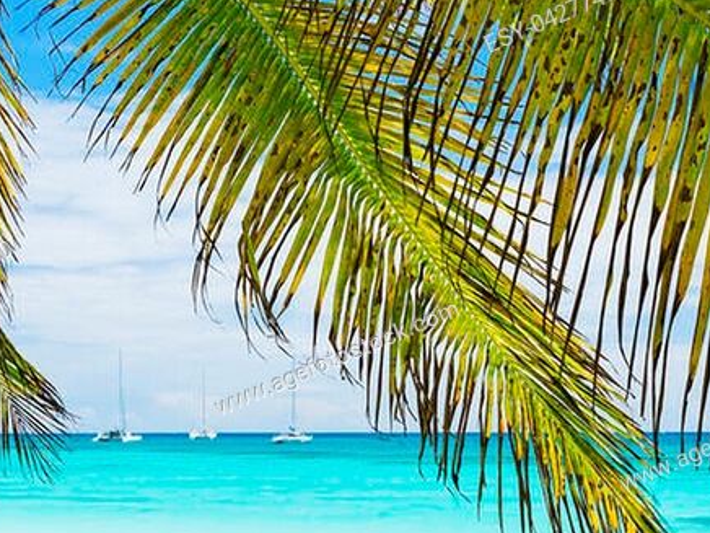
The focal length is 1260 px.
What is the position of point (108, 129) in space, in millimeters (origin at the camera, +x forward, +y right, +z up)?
(4536, -886, 487)

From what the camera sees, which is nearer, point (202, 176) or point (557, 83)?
point (557, 83)

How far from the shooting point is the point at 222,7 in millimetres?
4280

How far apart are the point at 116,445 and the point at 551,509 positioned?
61.8 m

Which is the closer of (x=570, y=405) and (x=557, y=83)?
(x=557, y=83)

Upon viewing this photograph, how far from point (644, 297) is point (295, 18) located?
2.26m

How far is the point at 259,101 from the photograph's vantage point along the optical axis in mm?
4205

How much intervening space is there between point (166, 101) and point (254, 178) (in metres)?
0.42

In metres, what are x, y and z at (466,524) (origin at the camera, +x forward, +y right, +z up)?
(29.31, 2.63, -6.07)

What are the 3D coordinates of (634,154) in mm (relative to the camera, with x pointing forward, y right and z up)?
(2221, 487, 194)

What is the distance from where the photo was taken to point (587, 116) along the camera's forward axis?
2246mm

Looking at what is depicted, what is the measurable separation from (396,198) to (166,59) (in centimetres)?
101

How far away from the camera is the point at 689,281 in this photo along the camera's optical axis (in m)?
2.18

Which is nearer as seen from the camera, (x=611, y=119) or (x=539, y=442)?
(x=611, y=119)

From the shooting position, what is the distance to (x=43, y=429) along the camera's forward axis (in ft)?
20.0

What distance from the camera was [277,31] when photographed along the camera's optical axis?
4.00m

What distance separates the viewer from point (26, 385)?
6039 mm

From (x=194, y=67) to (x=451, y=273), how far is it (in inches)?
46.1

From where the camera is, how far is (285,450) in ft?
184

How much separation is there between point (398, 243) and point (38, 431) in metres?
2.75

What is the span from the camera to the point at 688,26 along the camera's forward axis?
7.19 feet
